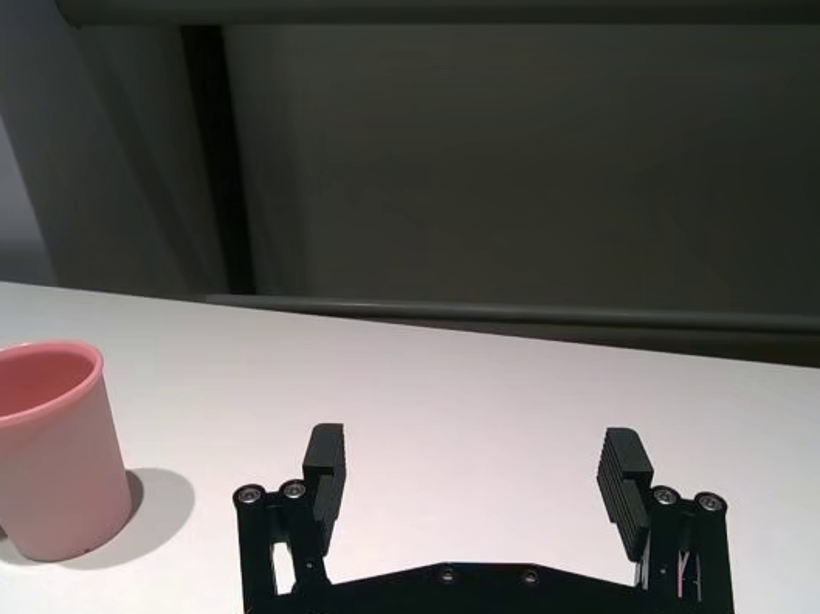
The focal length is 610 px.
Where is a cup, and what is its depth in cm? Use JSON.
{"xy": [36, 444], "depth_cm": 24.3}
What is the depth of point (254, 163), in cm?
92.1
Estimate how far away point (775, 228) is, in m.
0.881
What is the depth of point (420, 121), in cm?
85.0
